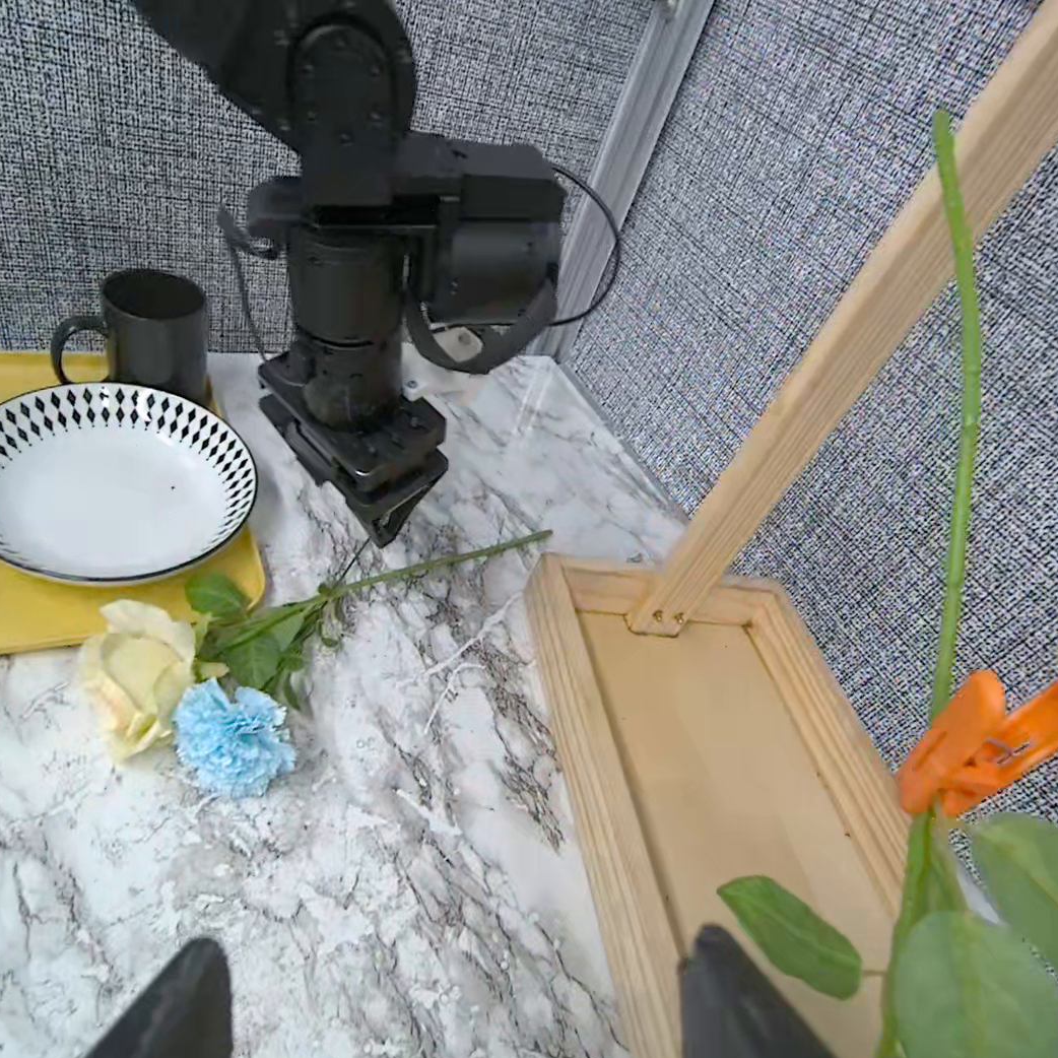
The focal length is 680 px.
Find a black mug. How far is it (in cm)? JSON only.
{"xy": [155, 307], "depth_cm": 60.2}
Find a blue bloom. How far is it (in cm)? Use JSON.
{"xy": [237, 754], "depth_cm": 39.0}
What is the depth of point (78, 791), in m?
0.40
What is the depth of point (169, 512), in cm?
54.5
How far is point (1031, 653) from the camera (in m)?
0.51
